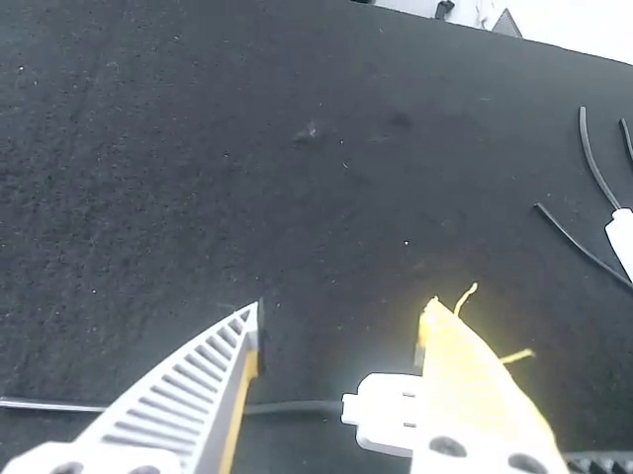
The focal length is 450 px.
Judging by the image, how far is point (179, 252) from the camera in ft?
0.733

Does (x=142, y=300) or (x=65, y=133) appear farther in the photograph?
(x=65, y=133)

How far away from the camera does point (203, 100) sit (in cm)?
28.8

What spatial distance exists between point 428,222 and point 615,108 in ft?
0.806

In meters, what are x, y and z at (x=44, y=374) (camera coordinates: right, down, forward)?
(-0.105, 0.058, 0.181)

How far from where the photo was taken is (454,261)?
26.1 cm

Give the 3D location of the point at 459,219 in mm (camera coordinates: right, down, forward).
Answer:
(95, -7, 279)

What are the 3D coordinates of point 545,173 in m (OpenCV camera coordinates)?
(0.170, -0.041, 0.320)

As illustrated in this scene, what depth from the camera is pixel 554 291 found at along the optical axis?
0.863 feet

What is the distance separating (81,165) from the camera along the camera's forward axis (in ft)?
0.790

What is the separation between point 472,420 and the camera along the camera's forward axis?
0.081 metres

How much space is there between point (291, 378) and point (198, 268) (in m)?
0.069

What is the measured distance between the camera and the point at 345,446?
193 mm

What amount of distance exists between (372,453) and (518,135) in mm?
256

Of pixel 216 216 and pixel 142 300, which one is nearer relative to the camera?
pixel 142 300

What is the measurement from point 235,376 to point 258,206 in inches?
6.31

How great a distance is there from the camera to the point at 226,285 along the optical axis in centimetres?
21.9

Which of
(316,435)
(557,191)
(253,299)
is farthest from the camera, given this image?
(557,191)

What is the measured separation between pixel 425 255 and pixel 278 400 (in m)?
0.118

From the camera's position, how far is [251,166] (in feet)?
0.874

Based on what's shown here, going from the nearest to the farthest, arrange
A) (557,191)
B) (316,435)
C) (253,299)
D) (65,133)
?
(316,435), (253,299), (65,133), (557,191)

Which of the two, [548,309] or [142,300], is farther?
[548,309]

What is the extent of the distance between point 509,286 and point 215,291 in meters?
0.166
